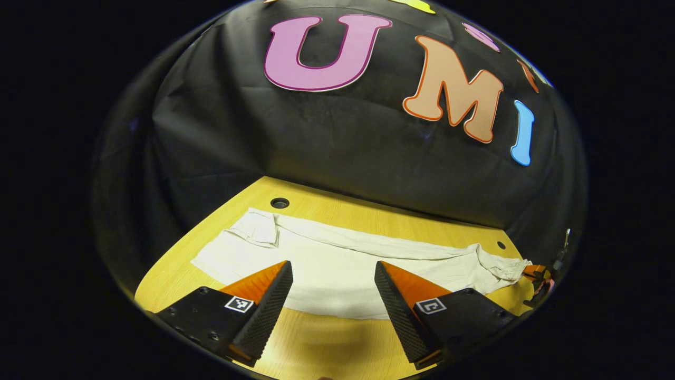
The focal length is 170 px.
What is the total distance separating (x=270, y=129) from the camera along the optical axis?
40.6 centimetres

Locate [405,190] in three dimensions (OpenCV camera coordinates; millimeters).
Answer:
(196, -8, 452)

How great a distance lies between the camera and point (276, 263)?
0.936 feet

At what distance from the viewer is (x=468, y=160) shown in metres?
0.346

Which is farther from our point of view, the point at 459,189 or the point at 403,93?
the point at 459,189

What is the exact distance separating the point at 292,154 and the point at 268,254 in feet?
0.997

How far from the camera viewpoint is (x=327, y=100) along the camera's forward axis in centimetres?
33.3

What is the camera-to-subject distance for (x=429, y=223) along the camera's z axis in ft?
1.542

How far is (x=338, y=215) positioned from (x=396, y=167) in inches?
8.26

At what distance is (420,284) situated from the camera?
9.6 centimetres

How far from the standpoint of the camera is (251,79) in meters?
0.306

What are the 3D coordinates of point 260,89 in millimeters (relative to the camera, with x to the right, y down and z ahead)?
(-200, -306, 329)

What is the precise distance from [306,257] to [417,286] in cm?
25.9

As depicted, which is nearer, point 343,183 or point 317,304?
point 317,304

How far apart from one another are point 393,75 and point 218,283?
23.04 inches

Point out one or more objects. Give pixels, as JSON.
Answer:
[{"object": "yellow table", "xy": [327, 348]}]

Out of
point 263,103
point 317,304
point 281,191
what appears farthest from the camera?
point 281,191

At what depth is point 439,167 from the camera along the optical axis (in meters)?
0.381
